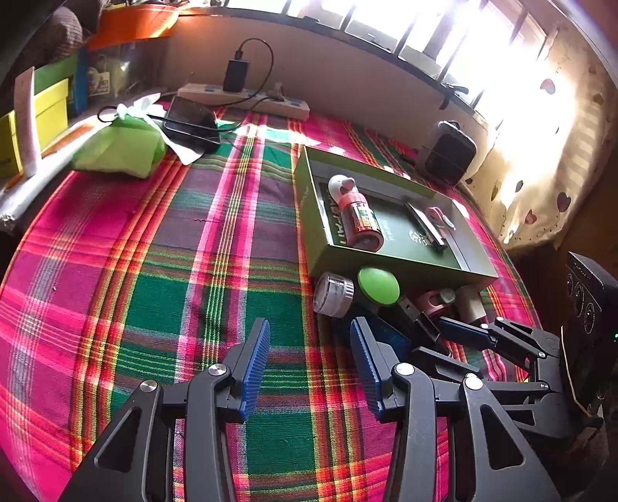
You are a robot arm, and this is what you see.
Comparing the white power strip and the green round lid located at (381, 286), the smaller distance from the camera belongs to the green round lid.
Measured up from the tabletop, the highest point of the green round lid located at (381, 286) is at 3 cm.
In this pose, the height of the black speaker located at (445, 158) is 12 cm.
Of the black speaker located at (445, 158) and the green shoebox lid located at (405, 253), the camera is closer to the green shoebox lid.
